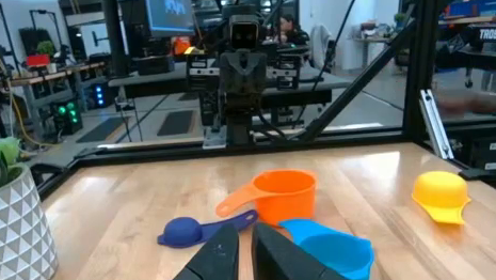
[request] How far must you still advance to be level with the blue measuring cup at 341,250?
A: 659mm
B: 208mm
C: 370mm
D: 117mm
[reply] B
[request] Please report the left/right offset of the blue measuring cup at 341,250 from the gripper.
A: left: 121mm
B: right: 121mm
[reply] B
[request] How much should the hand move up or down, in its own frame, to line up with the blue measuring cup at 341,250?
A: up: 126mm
B: down: 126mm
[reply] B
